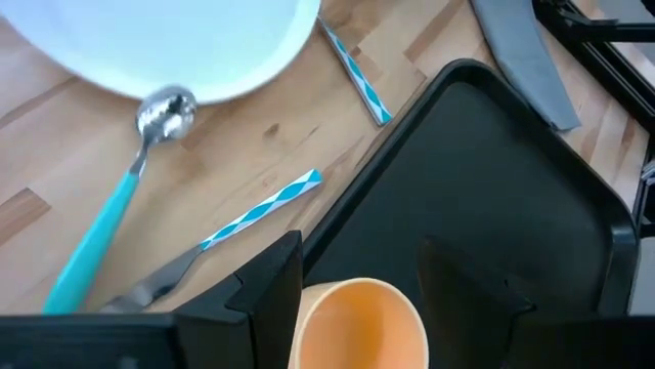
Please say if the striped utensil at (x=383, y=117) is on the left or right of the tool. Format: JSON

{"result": "right"}

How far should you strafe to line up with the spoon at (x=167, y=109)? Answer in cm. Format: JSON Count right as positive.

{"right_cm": -14.4}

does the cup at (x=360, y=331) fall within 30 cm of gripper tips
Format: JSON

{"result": true}

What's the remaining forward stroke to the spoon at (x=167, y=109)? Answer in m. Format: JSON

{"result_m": 0.178}

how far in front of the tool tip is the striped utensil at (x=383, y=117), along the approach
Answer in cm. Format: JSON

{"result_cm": 27.0}

